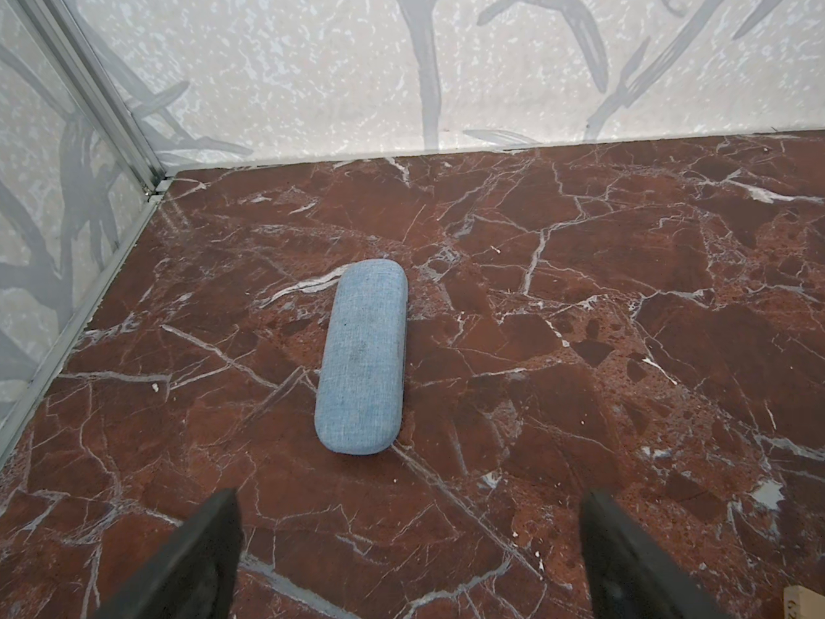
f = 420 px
**How far in front of the tool tip does the grey-blue case at column 362, row 359 sit along the tool axis, ignoring sideways offset (metres)?**
0.187

**How much lateral travel brings the tool tip in line with the grey-blue case at column 362, row 359 (metres)?**
0.034 to the left

